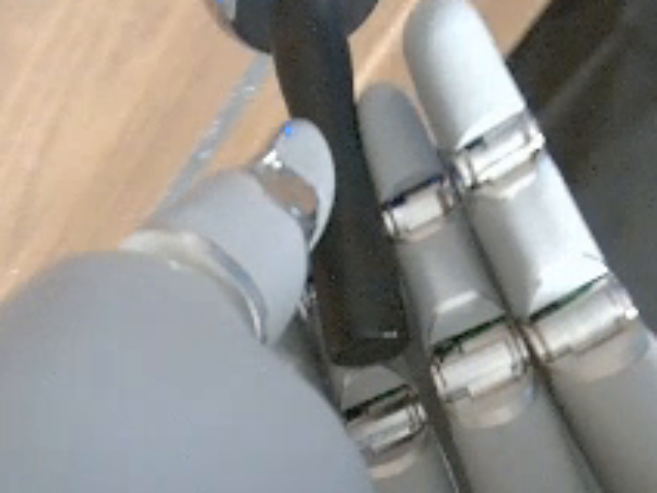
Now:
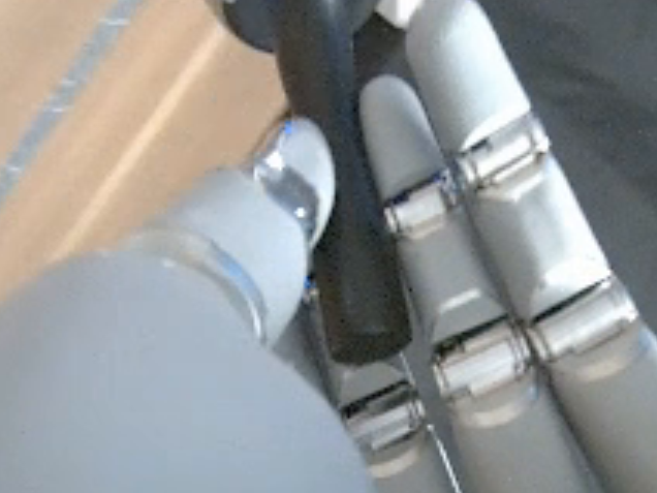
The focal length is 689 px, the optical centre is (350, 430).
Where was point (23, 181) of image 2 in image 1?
[256, 102]
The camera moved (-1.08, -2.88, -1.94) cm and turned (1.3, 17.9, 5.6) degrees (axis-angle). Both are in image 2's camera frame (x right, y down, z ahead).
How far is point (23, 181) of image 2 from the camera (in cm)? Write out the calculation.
Match in image 1: (256, 102)
Lens distortion: small, but non-square pixels can throw off triangulation
Depth ≈ 41.5 cm
